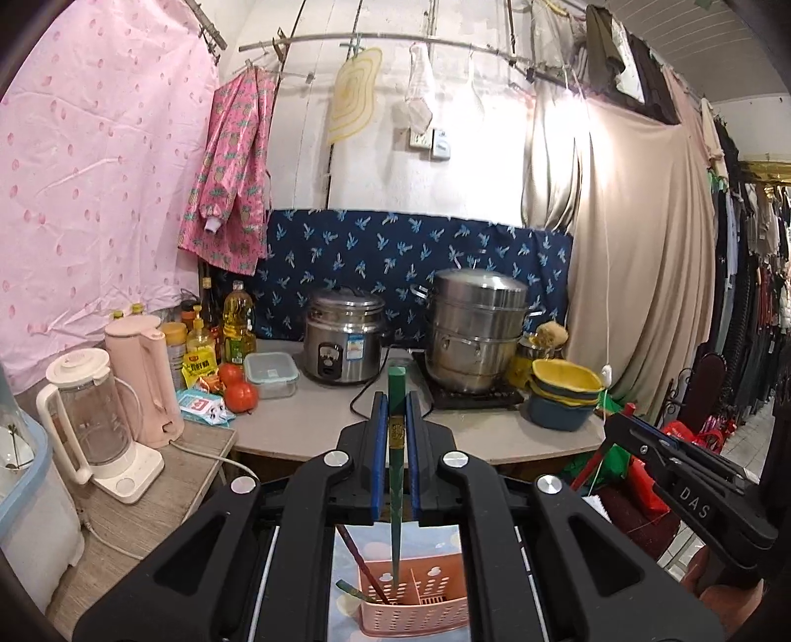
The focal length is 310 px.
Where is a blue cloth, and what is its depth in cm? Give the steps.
Pixel: (380, 253)
Edges: (388, 322), (394, 213)
Span in the image = √((394 - 388)² + (322 - 213)²) = 109 px
True span ≈ 40.7 cm
Depth = focal length × true span / span in the image = 310 × 40.7 / 109 = 115.8 cm
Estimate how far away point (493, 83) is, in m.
1.005
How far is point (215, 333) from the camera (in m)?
0.841
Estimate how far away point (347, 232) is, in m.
1.031
